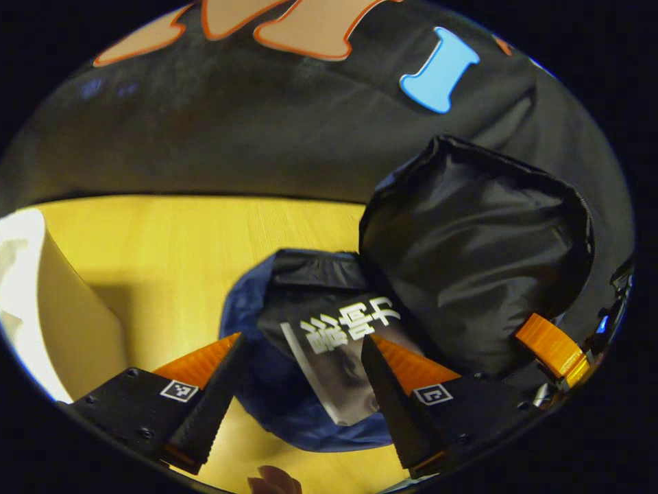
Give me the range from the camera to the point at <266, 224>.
Measured from the camera, the point at <266, 224> is 39.4 cm away.
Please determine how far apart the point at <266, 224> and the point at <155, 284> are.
The distance separating the point at <266, 224> and the point at <155, 284> is roughly 23.2 cm.
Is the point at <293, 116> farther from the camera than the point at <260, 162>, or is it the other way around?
Between the point at <260, 162> and the point at <293, 116>, the one that lies farther from the camera is the point at <260, 162>.
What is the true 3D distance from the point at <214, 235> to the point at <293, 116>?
The direct distance between the point at <214, 235> and the point at <293, 116> works out to 24.5 cm.
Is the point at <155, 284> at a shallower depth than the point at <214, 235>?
yes
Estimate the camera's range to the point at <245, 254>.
From the viewpoint of this photo, the point at <245, 254> is 32.9 cm away.
